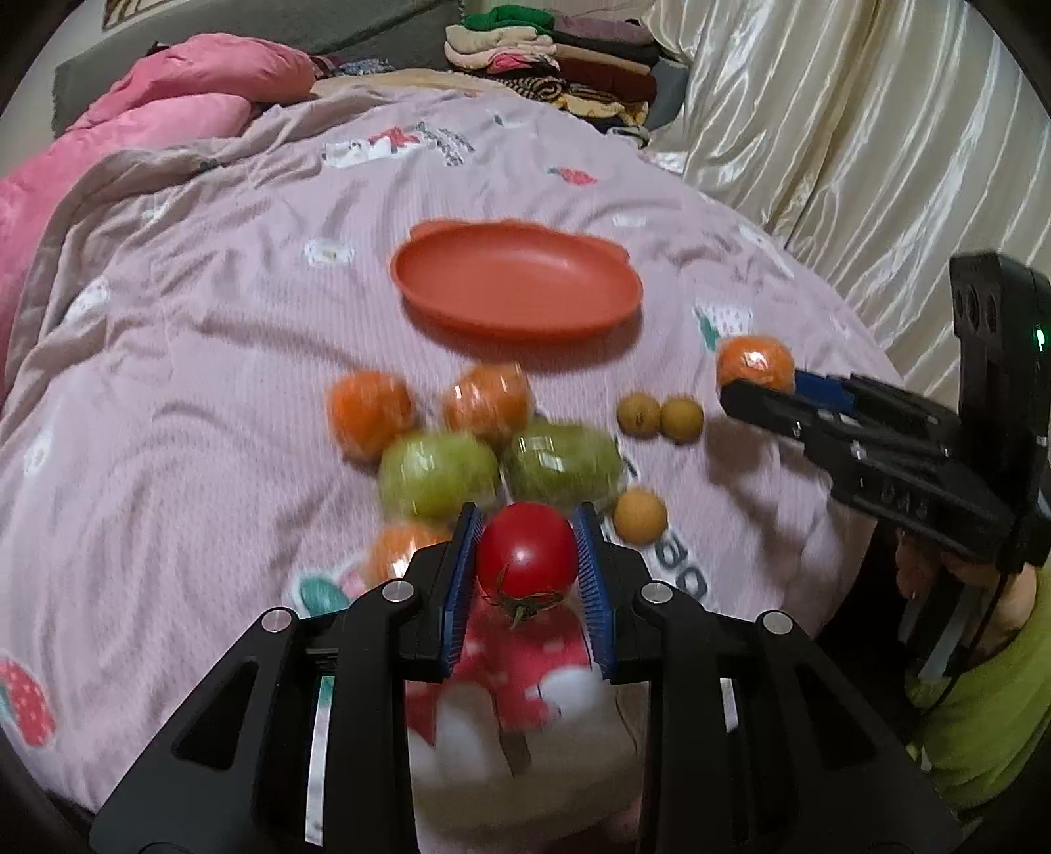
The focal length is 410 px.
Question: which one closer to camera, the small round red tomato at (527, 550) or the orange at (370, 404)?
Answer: It's the small round red tomato.

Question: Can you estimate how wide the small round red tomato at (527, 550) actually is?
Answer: roughly 2.8 centimetres

